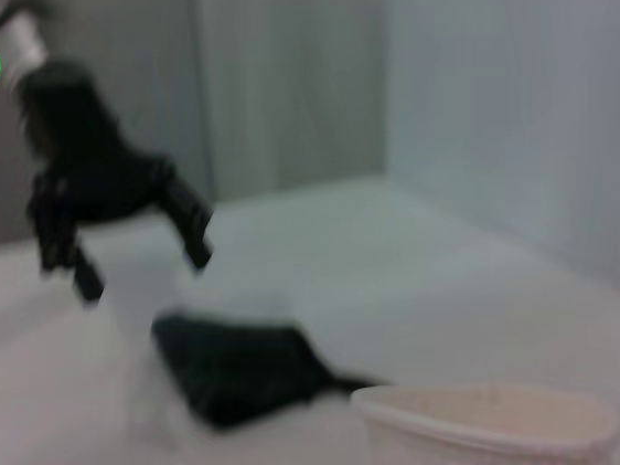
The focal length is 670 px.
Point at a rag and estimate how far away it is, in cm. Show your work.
Location: (237, 366)
Edges: (255, 419), (266, 326)
Apparent size = sqrt((266 - 255)**2 + (419 - 326)**2) = 94 px
Physical size ~ 5.9 cm
Distance from the camera = focal length * physical size / apparent size = 670 * 5.9 / 94 = 42.1 cm
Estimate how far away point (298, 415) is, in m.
0.417
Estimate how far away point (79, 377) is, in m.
0.476
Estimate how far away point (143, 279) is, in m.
0.618
